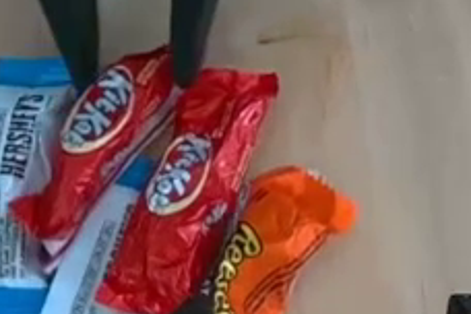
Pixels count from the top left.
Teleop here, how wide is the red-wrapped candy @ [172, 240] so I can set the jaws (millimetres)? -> approx. 28 millimetres
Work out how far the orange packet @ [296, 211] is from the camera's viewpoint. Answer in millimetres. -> approx. 205 millimetres
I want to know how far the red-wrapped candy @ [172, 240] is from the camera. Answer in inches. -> approx. 7.9 inches
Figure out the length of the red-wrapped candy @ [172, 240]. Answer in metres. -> approx. 0.086 metres
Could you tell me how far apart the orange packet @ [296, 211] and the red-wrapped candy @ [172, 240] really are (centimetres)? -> approx. 3.8 centimetres
